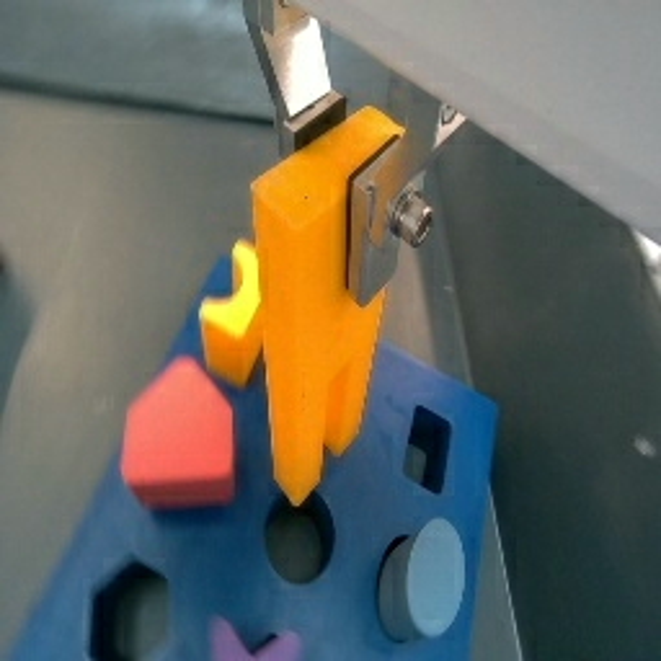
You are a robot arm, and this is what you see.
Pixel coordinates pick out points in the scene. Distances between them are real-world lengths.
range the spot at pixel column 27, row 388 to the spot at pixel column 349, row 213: 11.6 in
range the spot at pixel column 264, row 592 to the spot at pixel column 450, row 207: 13.3 in
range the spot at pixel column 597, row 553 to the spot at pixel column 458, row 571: 4.4 in
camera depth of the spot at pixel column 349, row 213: 5.1 in
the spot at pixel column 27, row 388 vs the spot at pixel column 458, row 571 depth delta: 3.9 in
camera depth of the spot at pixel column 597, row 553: 9.7 in
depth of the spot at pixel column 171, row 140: 16.6 in
